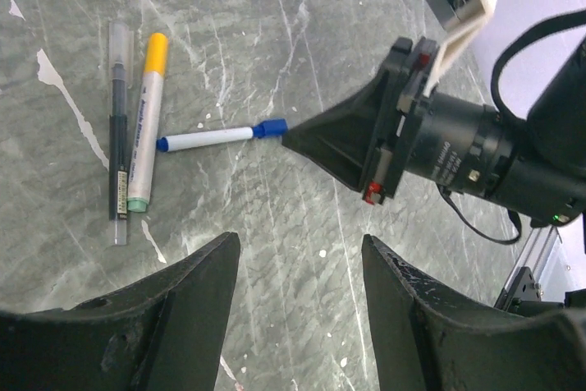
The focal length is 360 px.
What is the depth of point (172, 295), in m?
0.082
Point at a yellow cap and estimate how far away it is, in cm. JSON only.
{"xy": [157, 48], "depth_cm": 23.8}
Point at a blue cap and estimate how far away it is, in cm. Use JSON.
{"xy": [271, 127], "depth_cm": 29.3}
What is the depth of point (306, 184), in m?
0.314
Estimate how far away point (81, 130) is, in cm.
21.0
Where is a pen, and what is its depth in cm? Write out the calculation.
Location: (119, 51)
Opposite edges: (119, 245), (120, 22)
Size in pixels = √((120 - 119)² + (245 - 22)²) = 223 px
True size ≈ 14.4 cm
Distance = focal length × true size / size in pixels = 360 × 14.4 / 223 = 23.2 cm
